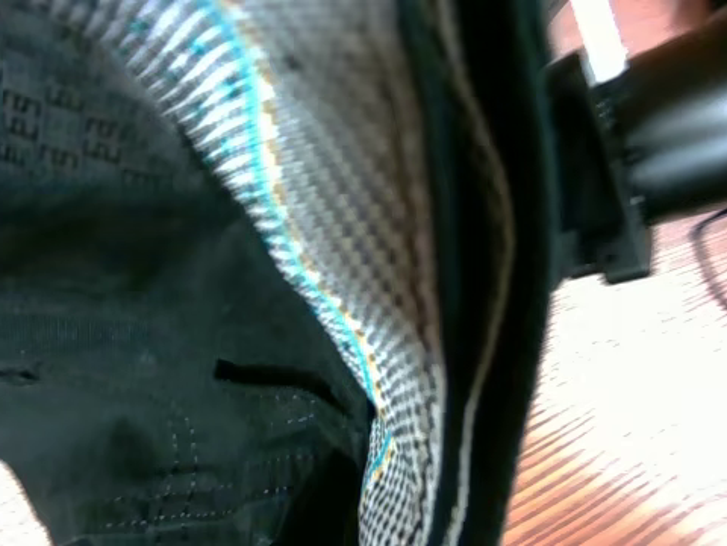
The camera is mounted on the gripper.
<question>Give the 3D distance separating the surface at (702, 88) and the surface at (726, 423). Answer in a sentence.</question>
<answer>The distance separating the surface at (702, 88) and the surface at (726, 423) is roughly 0.240 metres.</answer>
<question>Which has the larger distance to the camera, the surface at (702, 88) or the surface at (574, 348)? Answer in a sentence.</question>
<answer>Ranking the surface at (702, 88) and the surface at (574, 348) by depth, the farther comes out as the surface at (574, 348).</answer>
<question>What is the depth value of the surface at (726, 423)? Answer in a sentence.</question>
<answer>The distance from the camera to the surface at (726, 423) comes out to 0.277 metres.</answer>
<question>closer one? the surface at (567, 367) / the surface at (703, 96)
Answer in a sentence.</question>
<answer>Comparing the surface at (567, 367) and the surface at (703, 96), the smaller distance from the camera belongs to the surface at (703, 96).</answer>
